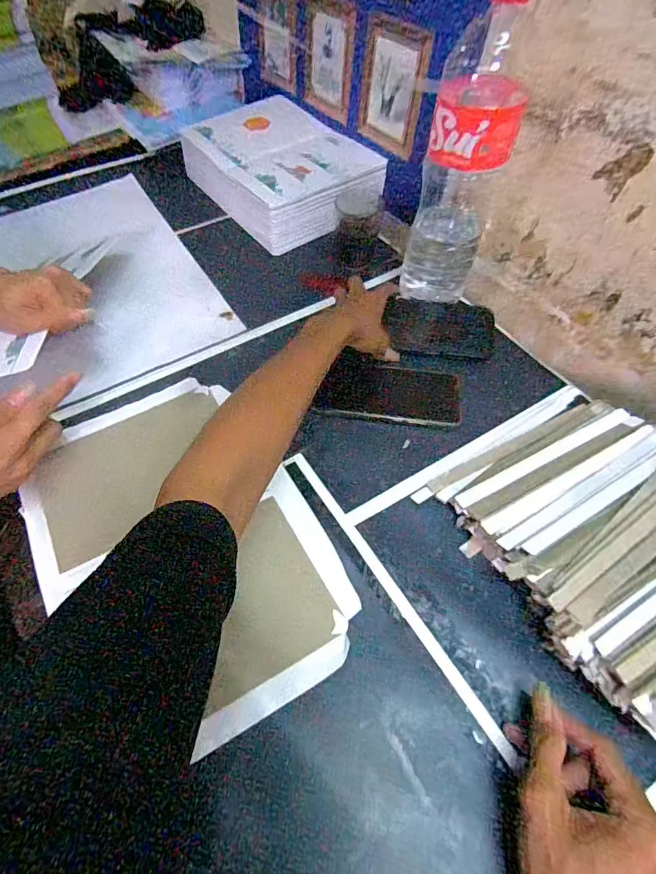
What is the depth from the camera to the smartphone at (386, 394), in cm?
53.3
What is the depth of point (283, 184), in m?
0.71
